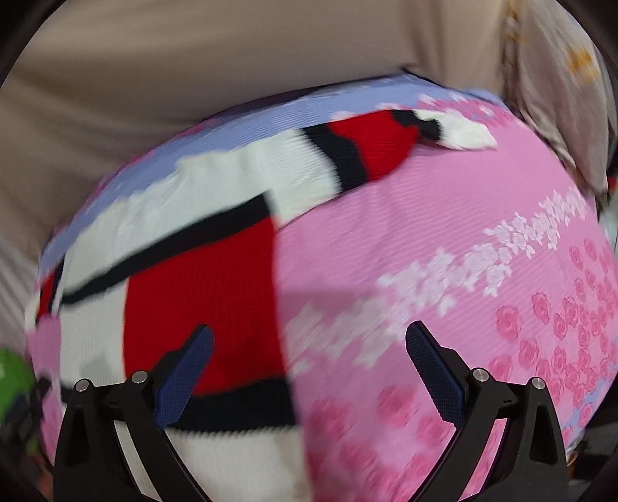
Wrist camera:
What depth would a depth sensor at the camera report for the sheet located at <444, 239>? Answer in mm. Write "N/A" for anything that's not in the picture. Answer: roughly 209 mm
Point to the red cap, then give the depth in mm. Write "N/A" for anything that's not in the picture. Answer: N/A
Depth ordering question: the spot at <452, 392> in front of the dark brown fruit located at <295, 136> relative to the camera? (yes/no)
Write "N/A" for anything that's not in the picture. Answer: N/A
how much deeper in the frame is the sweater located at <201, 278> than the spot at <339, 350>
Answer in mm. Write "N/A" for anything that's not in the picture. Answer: roughly 50 mm
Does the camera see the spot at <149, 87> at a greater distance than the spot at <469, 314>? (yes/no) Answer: yes
